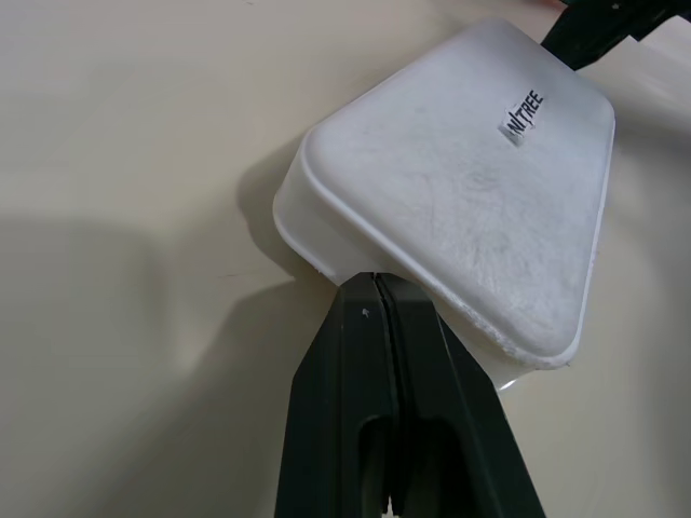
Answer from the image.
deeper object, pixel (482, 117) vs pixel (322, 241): pixel (482, 117)
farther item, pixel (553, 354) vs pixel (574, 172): pixel (574, 172)
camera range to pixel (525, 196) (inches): 5
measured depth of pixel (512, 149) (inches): 5
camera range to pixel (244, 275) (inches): 5
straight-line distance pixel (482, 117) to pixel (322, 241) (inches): 3
